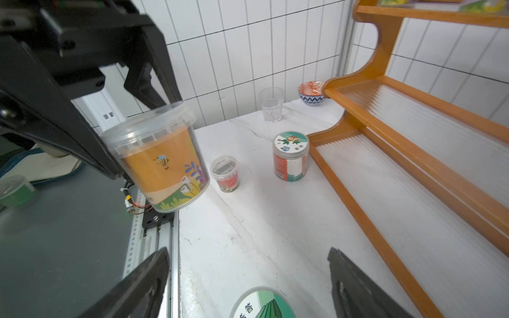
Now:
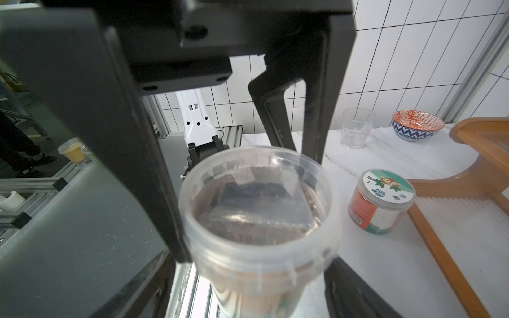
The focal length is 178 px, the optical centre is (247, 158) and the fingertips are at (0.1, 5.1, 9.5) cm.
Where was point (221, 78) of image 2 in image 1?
[99, 82]
